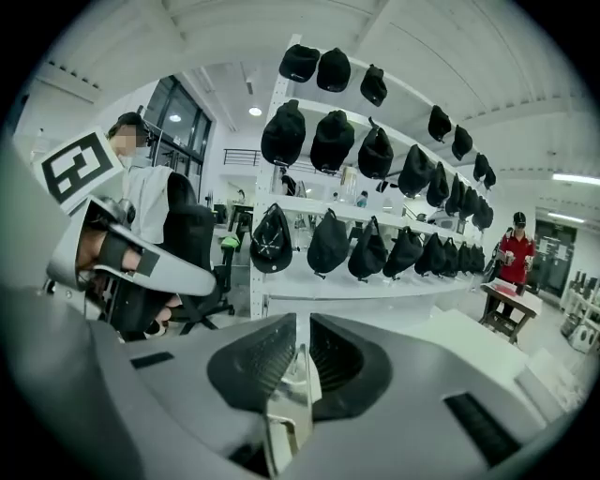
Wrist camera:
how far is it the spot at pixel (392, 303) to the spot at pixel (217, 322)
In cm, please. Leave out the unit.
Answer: 181.7
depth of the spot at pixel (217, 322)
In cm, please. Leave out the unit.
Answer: 107.3
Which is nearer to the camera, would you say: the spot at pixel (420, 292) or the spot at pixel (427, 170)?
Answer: spot at pixel (427, 170)
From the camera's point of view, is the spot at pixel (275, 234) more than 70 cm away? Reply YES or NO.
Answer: NO
